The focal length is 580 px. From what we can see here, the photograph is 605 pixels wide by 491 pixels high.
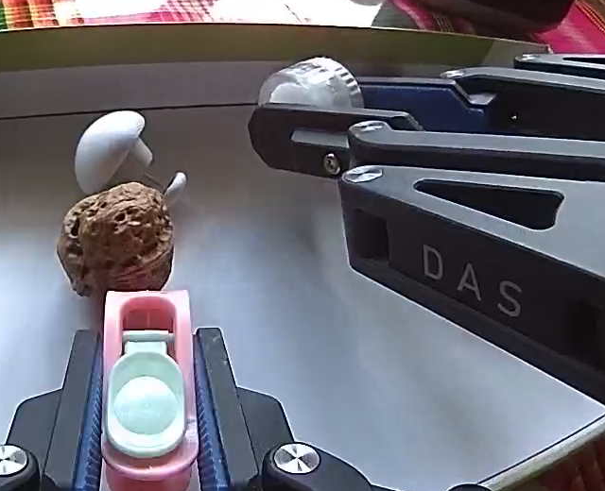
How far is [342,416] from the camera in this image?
0.485 feet

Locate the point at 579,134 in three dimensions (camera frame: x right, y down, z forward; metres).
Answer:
(0.073, -0.026, 0.136)

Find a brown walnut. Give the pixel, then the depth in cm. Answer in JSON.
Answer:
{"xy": [117, 243], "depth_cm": 12.7}

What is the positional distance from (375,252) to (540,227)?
0.103 feet

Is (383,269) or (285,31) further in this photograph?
(285,31)

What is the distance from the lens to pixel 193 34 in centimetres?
16.6

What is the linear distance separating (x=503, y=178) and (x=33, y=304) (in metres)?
0.11

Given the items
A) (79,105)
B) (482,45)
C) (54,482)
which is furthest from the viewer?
(482,45)

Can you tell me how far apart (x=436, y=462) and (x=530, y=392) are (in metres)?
0.04

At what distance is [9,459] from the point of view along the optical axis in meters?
0.07

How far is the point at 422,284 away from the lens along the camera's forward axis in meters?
0.10

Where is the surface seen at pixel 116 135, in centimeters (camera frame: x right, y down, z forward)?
(-4.8, -2.9, 14.3)

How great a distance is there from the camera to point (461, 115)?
147mm

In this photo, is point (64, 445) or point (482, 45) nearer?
point (64, 445)

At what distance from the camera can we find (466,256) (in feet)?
0.28

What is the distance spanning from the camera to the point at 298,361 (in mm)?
153

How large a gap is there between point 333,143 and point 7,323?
91 millimetres

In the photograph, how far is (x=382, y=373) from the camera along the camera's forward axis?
159 millimetres

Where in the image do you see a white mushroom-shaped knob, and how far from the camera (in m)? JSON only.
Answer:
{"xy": [110, 148], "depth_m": 0.143}
